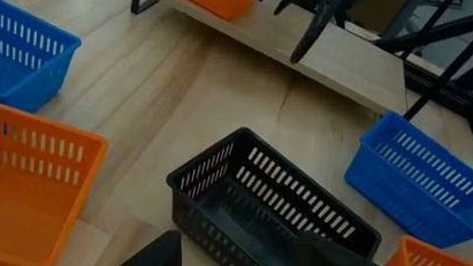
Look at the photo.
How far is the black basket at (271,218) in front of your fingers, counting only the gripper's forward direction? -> ~0.232 m.
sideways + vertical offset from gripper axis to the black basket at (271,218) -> 0.048 m to the right, 0.098 m down.
